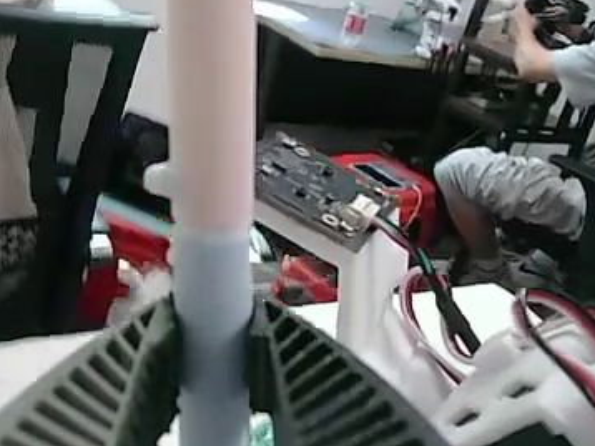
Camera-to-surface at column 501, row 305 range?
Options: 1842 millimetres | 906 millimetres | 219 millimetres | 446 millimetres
906 millimetres
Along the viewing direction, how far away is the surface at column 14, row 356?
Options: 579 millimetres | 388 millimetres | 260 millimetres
579 millimetres
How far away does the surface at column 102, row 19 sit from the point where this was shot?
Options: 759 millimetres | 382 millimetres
759 millimetres
